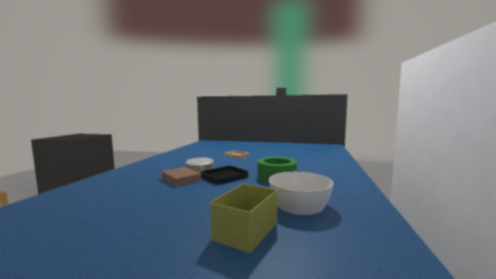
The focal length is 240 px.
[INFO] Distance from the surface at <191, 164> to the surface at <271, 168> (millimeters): 242
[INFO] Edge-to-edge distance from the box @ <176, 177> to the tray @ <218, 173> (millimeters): 12
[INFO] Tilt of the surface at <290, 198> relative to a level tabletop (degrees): 75
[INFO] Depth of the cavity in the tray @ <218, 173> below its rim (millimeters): 12
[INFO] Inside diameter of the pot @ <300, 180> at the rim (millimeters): 124
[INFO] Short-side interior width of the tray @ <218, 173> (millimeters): 91
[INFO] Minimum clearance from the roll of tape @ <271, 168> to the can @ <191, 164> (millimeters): 142
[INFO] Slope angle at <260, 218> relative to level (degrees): 90
